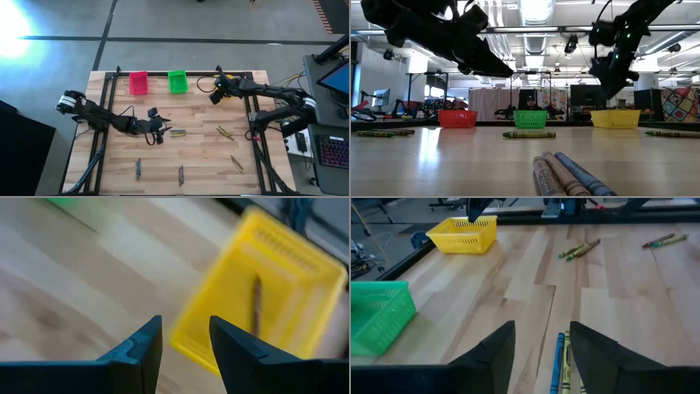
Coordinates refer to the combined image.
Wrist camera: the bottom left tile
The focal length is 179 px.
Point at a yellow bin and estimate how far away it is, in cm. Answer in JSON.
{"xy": [261, 306], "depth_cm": 21.0}
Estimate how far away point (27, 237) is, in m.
0.203
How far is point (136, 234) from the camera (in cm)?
21.6
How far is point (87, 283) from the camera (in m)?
0.200
